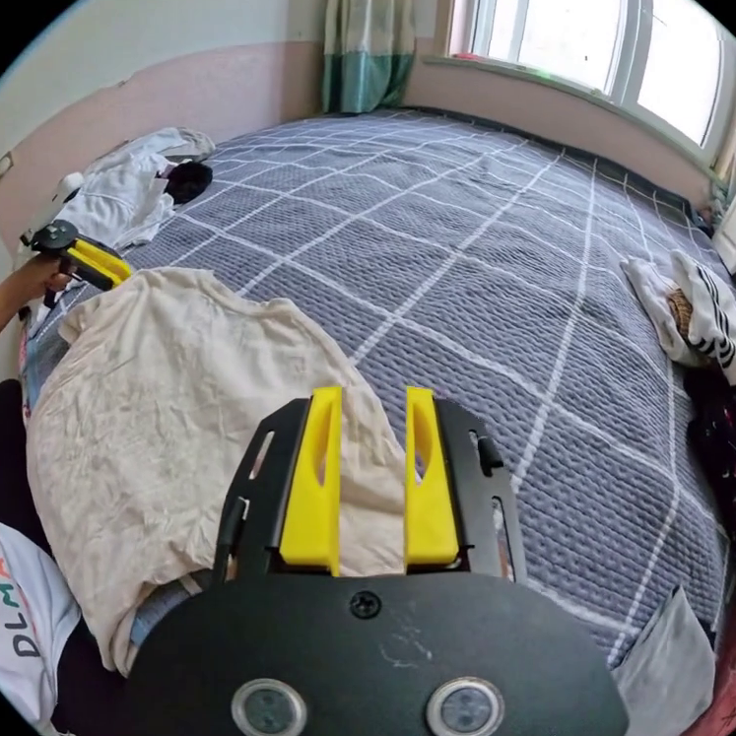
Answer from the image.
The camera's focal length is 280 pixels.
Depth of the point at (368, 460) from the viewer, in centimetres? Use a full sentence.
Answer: The point at (368, 460) is at a depth of 21.4 centimetres.
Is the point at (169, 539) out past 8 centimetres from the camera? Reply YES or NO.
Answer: YES
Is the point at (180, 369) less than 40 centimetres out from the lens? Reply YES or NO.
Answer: YES
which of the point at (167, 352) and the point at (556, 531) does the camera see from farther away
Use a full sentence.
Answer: As for the point at (167, 352) and the point at (556, 531), the farther away is the point at (167, 352).
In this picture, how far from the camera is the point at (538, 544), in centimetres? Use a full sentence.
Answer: The distance between the lens and the point at (538, 544) is 16.7 centimetres.
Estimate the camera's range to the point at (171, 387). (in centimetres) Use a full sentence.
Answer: In this image, the depth of the point at (171, 387) is roughly 24.8 centimetres.
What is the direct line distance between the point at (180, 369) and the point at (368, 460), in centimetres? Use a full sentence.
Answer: The point at (180, 369) and the point at (368, 460) sit about 21.8 centimetres from each other.
